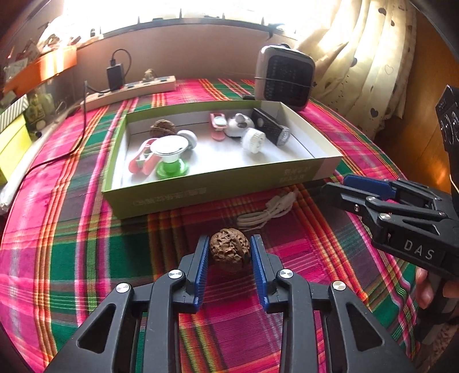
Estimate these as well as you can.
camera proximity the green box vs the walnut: walnut
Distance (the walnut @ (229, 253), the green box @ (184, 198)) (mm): 59
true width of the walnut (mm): 26
